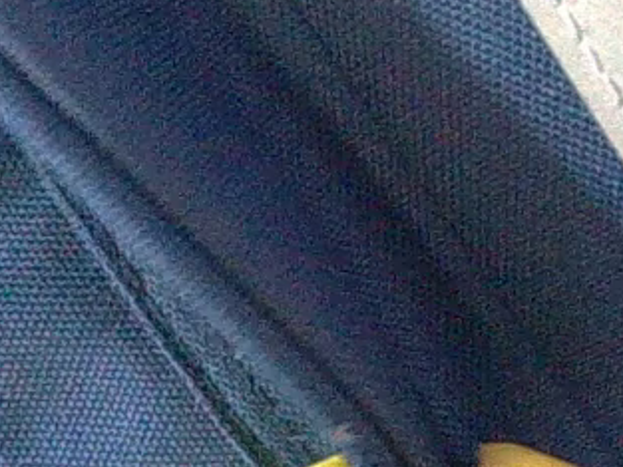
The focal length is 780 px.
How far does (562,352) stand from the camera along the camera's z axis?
10.5 centimetres

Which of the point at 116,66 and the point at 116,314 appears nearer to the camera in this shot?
the point at 116,66

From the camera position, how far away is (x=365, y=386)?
84 millimetres

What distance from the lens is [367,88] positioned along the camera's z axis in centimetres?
10.0

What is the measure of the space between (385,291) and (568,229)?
0.025 meters

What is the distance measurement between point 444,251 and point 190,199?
0.036 m

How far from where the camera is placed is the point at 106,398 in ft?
0.381

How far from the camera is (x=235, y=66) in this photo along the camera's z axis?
0.095 m

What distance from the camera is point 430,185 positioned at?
10.1cm

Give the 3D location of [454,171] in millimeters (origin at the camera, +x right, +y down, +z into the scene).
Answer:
(19, -8, 100)

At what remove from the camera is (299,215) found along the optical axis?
9.1 cm

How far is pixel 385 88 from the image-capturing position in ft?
0.324

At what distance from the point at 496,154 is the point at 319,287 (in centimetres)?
2.9

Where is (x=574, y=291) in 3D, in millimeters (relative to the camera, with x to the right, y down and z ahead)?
(35, 8, 101)

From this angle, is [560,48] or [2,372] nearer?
[560,48]

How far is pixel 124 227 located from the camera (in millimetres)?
80

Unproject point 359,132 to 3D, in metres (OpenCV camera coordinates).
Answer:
(0.006, -0.013, 0.100)

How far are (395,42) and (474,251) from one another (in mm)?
30

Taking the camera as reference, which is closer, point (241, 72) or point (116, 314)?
point (241, 72)

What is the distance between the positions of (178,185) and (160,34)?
0.063 feet

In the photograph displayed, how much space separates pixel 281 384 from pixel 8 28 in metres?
0.044
